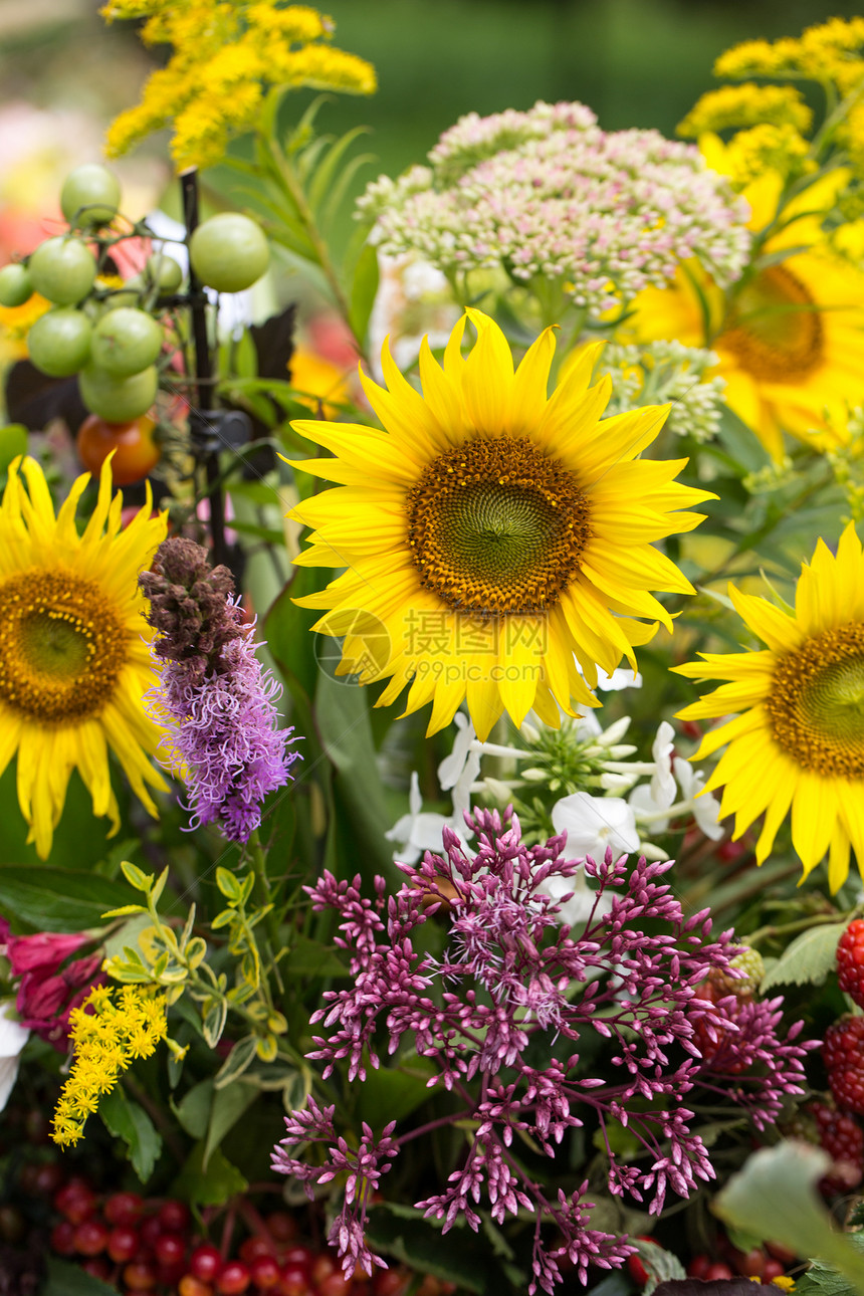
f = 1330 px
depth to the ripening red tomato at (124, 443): 19 inches
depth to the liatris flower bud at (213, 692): 14 inches
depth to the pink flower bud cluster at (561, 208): 18 inches
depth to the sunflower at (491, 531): 16 inches
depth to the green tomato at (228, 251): 17 inches
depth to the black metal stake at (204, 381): 18 inches
